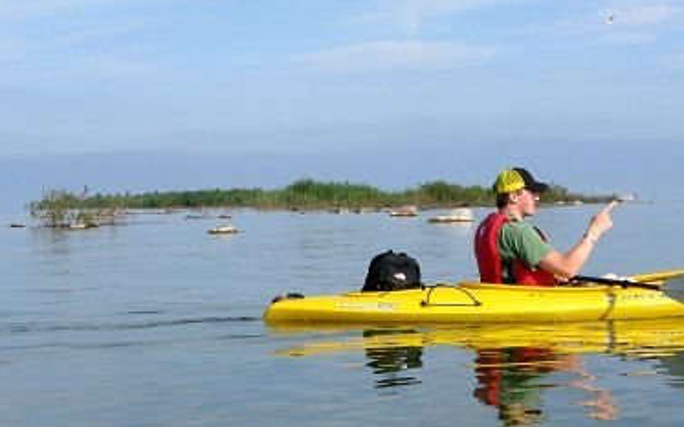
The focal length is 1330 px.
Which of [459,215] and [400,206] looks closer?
[459,215]

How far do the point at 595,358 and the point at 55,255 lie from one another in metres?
20.6

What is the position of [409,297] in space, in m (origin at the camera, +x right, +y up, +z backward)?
(0.69, -0.86, -13.49)

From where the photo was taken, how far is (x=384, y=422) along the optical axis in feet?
26.8

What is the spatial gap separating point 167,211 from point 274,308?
5531 cm

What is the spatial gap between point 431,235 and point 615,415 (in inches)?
1225

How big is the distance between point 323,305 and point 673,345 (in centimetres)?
372

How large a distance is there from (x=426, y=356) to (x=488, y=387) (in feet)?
6.29

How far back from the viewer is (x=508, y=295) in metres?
13.1

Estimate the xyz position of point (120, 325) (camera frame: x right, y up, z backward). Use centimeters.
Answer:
(-243, -123, -1454)

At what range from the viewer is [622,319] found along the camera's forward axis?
528 inches

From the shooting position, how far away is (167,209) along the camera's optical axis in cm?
7055

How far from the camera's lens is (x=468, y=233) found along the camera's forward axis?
41674mm

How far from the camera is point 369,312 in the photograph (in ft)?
44.6

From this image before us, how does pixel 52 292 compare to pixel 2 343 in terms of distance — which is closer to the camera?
pixel 2 343

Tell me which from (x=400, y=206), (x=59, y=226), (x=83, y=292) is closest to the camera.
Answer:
(x=83, y=292)

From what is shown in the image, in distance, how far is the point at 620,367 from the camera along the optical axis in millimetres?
10305

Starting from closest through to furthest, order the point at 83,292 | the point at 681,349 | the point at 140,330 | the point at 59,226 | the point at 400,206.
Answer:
1. the point at 681,349
2. the point at 140,330
3. the point at 83,292
4. the point at 59,226
5. the point at 400,206

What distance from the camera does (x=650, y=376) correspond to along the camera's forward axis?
32.1 ft

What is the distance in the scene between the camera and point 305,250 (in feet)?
102

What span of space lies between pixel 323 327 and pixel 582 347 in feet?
9.90

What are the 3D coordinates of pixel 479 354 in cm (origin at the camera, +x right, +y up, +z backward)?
(119, -122, -1138)

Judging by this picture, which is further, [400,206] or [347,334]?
[400,206]
